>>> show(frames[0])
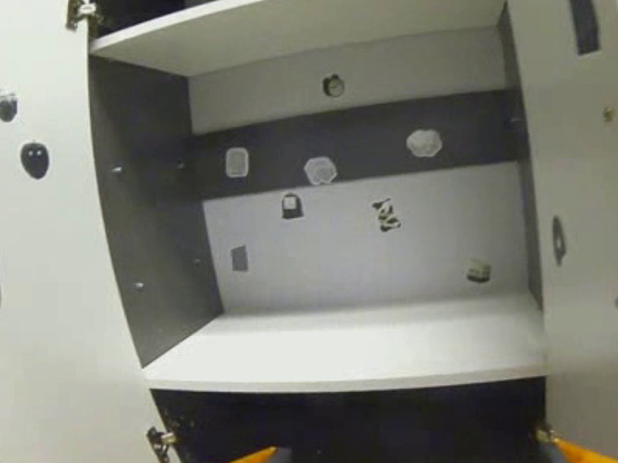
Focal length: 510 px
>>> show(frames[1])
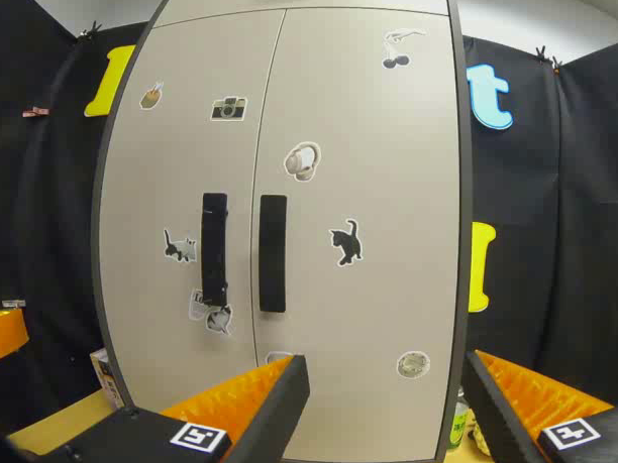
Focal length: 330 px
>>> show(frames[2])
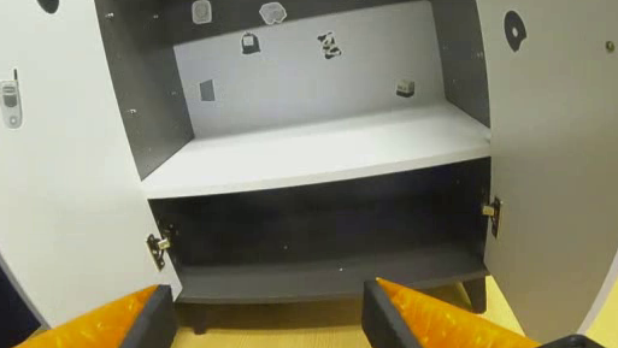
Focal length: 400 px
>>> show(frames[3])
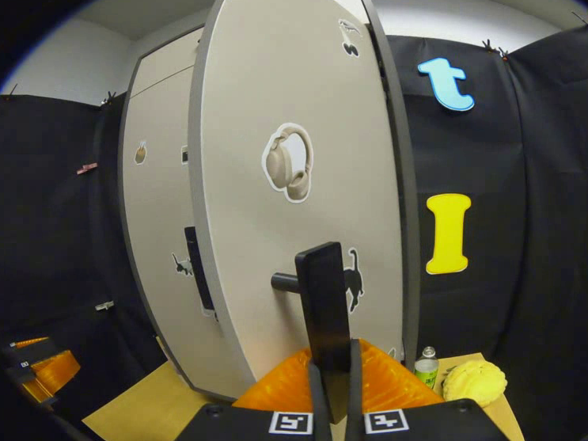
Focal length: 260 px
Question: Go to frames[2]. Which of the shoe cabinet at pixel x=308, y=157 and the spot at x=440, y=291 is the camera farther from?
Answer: spot at x=440, y=291

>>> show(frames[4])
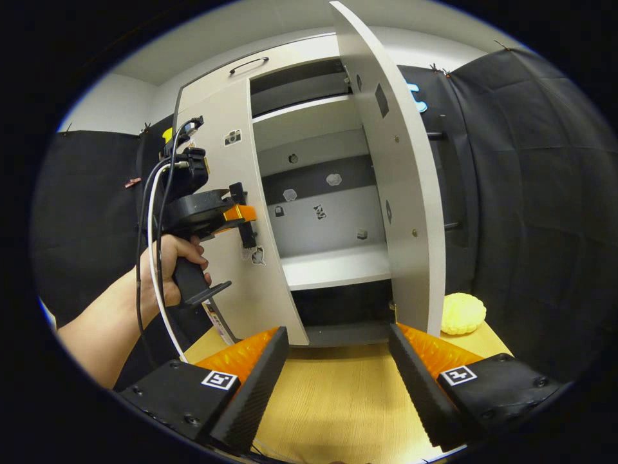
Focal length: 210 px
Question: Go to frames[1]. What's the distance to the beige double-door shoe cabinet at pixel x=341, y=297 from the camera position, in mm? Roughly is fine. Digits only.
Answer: 365

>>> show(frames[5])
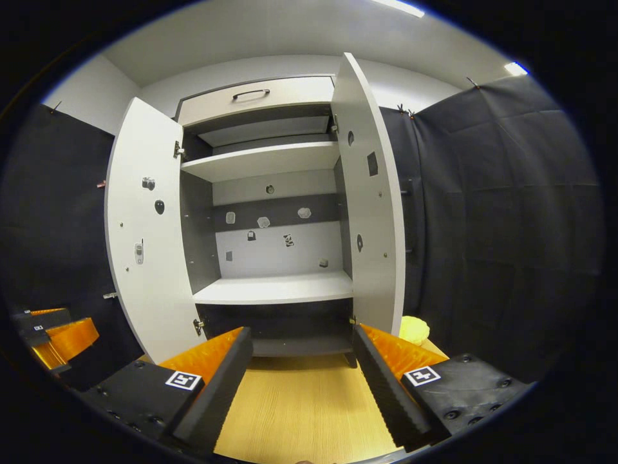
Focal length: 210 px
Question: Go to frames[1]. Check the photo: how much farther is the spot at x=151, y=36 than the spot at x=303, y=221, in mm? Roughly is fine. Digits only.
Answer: 67

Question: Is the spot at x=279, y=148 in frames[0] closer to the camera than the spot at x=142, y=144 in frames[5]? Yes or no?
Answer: No.

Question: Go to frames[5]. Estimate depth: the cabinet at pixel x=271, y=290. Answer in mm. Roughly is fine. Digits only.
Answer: 620

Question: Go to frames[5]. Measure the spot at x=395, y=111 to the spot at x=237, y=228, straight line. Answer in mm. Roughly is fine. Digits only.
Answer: 1345

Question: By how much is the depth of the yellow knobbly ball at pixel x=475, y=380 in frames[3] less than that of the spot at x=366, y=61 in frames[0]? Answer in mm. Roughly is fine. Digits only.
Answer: 362

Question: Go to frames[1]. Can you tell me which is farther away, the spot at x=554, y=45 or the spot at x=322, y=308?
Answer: spot at x=554, y=45

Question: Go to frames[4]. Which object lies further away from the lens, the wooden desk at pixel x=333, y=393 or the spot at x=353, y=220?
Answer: spot at x=353, y=220

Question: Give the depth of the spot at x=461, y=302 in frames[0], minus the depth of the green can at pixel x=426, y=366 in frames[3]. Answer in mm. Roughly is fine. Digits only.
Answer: 283

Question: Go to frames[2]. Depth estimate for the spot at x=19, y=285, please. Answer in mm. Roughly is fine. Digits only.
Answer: 277

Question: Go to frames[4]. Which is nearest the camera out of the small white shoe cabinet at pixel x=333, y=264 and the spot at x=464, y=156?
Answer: small white shoe cabinet at pixel x=333, y=264

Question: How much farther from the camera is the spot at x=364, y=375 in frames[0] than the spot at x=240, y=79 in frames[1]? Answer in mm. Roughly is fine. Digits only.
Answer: 117

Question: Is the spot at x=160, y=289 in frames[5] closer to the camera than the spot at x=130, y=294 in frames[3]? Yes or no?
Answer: Yes.

